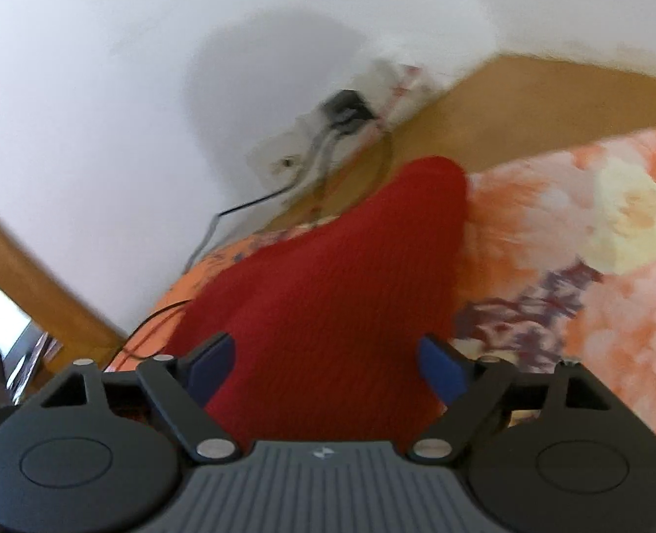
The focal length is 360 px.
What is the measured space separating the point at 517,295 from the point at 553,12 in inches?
15.20

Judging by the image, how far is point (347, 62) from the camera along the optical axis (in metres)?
0.434

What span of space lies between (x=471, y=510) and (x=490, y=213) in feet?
0.842

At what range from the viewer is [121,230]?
0.458 m

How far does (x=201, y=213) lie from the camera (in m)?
0.484

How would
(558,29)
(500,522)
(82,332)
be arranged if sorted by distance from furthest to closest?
1. (82,332)
2. (558,29)
3. (500,522)

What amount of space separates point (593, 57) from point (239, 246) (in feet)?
1.706

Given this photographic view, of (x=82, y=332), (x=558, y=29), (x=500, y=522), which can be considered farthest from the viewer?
(x=82, y=332)

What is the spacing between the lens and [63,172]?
390mm

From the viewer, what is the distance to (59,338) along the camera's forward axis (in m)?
0.481

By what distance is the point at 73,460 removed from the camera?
4.5 centimetres

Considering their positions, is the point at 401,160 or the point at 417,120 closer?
the point at 401,160

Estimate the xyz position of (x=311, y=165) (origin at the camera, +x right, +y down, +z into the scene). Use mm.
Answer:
(-23, -137, 485)

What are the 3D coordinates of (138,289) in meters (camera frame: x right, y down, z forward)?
(-0.288, 0.037, 0.507)

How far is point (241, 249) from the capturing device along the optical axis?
0.444m

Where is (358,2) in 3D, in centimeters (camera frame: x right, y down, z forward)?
(4.1, -34.9, 39.4)

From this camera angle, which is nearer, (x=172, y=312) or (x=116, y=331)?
(x=172, y=312)

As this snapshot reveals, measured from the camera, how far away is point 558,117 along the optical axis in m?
0.304

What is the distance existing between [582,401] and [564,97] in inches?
15.31

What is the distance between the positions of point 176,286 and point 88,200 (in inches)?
6.97

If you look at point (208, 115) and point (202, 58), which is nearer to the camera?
point (202, 58)

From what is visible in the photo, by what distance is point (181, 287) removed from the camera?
468 mm

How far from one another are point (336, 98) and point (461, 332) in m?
0.322
